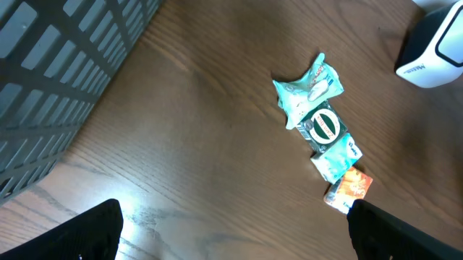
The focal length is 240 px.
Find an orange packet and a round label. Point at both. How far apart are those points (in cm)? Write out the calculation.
Orange packet: at (349, 188), depth ~ 38.2 cm
Round label: at (325, 131), depth ~ 37.6 cm
Difference across the image ~ 10.4 cm
Depth difference = 38.2 - 37.6 = 0.6 cm
Straight-line distance = sqrt(difference across the image**2 + depth difference**2) = sqrt(10.4**2 + 0.6**2) = 10.4 cm
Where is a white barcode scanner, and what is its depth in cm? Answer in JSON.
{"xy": [430, 62], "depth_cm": 38.6}
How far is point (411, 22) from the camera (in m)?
0.447
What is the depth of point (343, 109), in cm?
41.2
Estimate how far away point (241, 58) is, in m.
0.368
